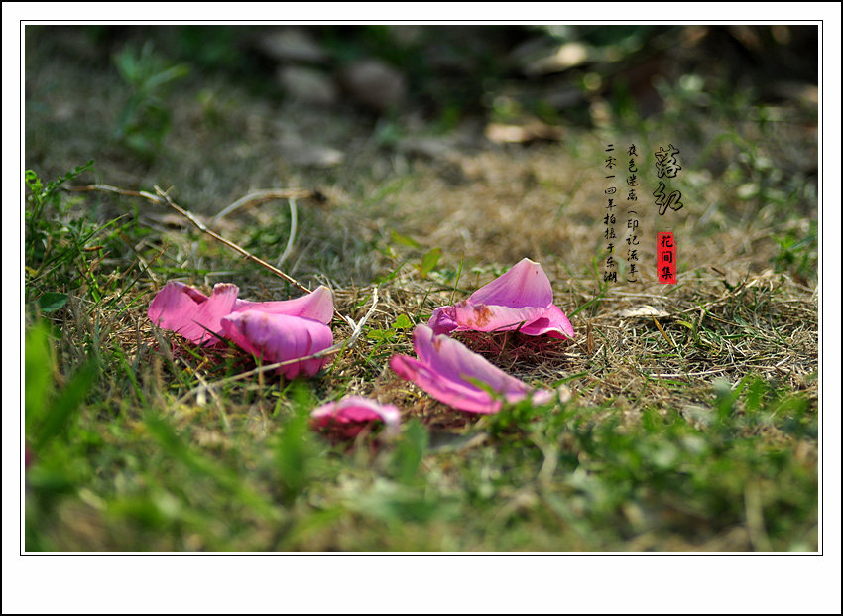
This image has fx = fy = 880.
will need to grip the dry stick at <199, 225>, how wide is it Around 0.3cm.
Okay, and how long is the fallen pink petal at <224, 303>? Around 7.1cm.
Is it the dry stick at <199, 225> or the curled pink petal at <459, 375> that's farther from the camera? The dry stick.
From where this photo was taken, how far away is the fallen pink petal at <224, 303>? Around 33.7cm.
